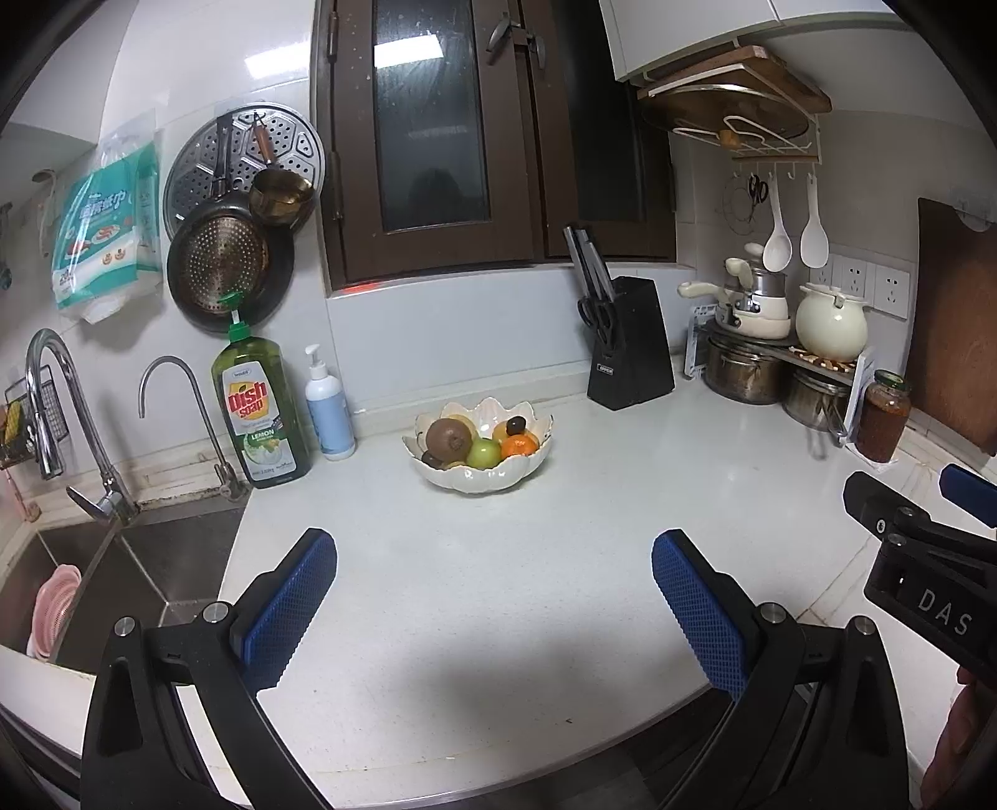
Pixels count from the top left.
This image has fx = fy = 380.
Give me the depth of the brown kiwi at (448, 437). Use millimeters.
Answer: It's roughly 463 mm from the lens.
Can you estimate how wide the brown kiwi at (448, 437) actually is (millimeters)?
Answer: Best guess: 57 mm.
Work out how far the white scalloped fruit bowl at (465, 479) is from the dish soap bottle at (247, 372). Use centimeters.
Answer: It comes to 33.4 cm.
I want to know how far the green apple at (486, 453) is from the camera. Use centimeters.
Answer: About 48.3 cm from the camera.
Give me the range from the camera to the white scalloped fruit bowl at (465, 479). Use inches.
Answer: Its depth is about 17.2 in.
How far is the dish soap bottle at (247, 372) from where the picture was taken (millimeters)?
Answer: 446 mm.
